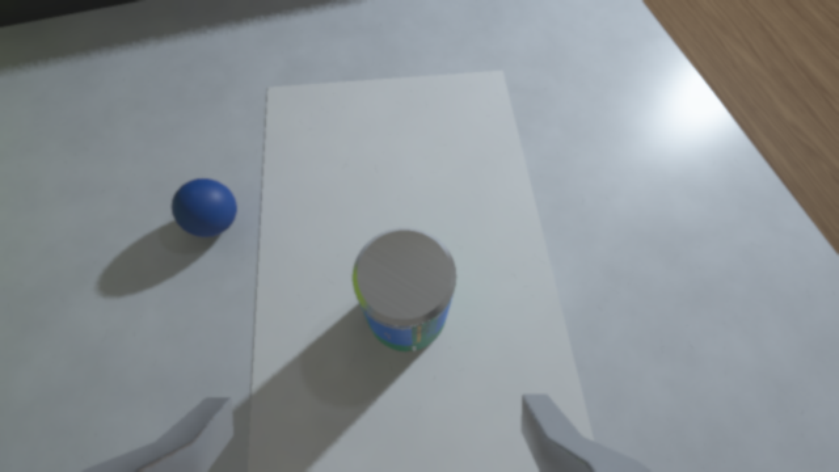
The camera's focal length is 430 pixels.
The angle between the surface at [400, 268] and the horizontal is 0 degrees.
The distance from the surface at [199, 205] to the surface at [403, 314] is 22.5 centimeters.
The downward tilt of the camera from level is 66 degrees.
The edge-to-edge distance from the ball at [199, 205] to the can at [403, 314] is 15.1 centimeters.
